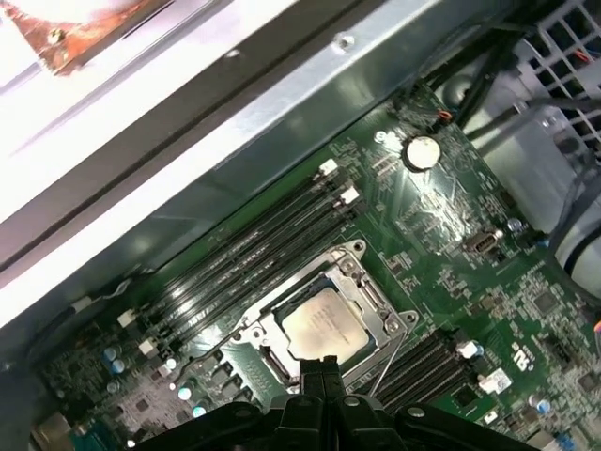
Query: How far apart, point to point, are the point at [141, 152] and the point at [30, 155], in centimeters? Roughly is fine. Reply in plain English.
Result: Measured point to point, the point at [141, 152] and the point at [30, 155] are 23 centimeters apart.
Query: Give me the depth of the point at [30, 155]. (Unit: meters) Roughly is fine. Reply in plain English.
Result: Seen from the camera, the point at [30, 155] lies at a depth of 0.25 meters.
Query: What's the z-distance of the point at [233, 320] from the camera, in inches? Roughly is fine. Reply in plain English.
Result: The distance between the lens and the point at [233, 320] is 9 inches.
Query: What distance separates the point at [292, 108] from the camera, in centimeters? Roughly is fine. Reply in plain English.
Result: Measured from the camera, the point at [292, 108] is 8 centimeters away.
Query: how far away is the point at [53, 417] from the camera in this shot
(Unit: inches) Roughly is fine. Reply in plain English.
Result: The z-distance from the camera to the point at [53, 417] is 8 inches.
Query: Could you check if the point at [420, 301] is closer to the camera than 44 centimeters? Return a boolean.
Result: True
